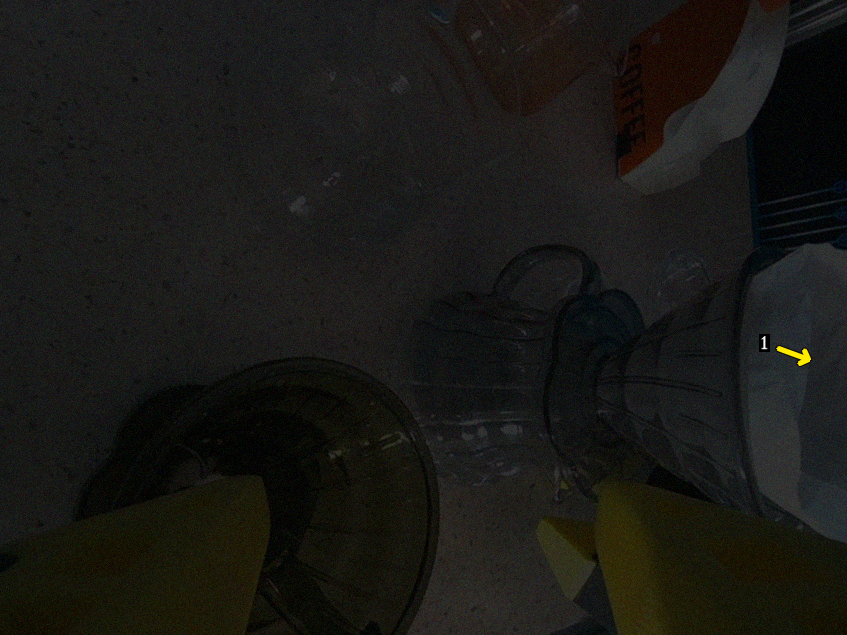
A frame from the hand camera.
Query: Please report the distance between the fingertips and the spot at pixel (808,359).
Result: 11.8 cm.
